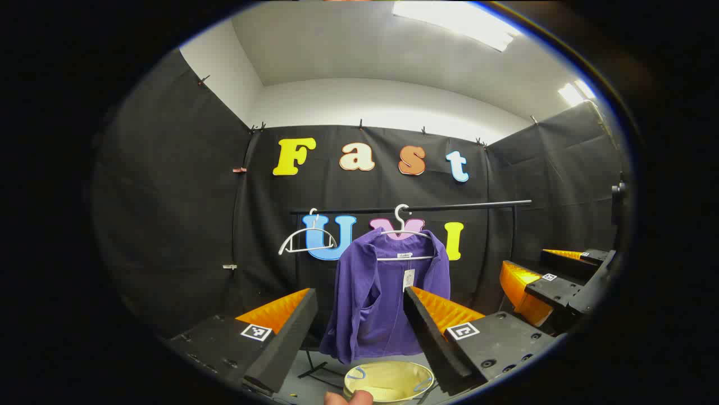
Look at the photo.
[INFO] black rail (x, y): 460,206
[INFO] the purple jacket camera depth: 21.4 in.
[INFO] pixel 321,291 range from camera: 39.7 in.
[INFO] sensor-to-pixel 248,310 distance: 34.8 in.
